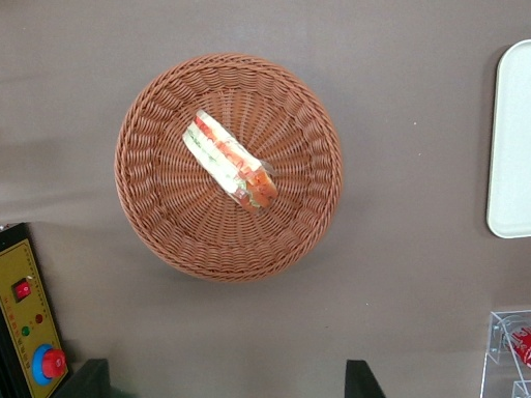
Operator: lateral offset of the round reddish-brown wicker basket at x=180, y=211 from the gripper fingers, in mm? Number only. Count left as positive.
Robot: +99
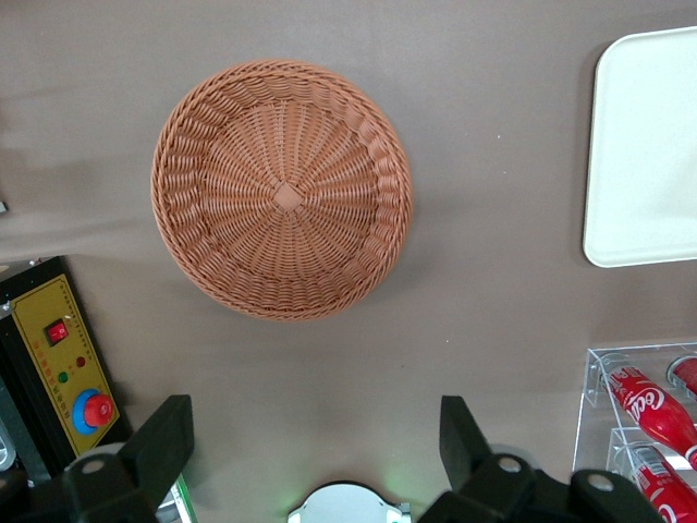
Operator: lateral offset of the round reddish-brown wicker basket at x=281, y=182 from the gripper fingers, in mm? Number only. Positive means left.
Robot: +69
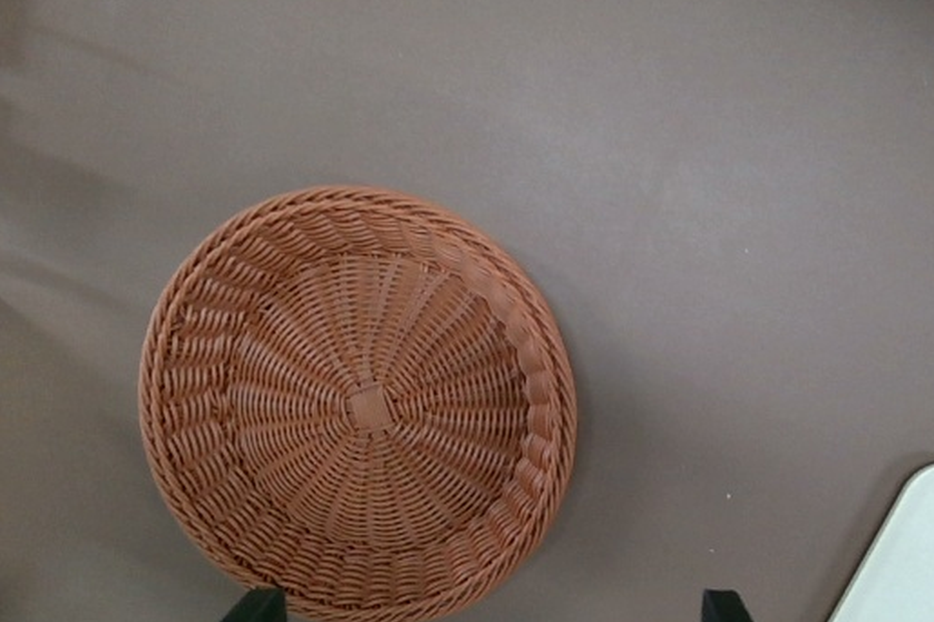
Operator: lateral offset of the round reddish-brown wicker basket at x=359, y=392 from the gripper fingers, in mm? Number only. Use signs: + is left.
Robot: +121
